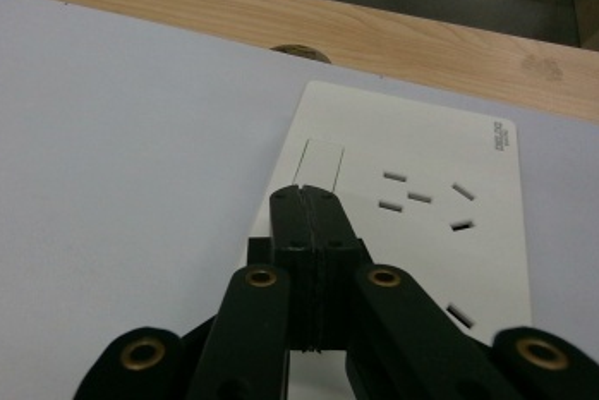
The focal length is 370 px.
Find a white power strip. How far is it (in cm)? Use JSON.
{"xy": [414, 160], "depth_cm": 13.5}
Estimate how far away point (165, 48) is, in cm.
21.1
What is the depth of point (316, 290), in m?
0.076
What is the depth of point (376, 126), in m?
0.145
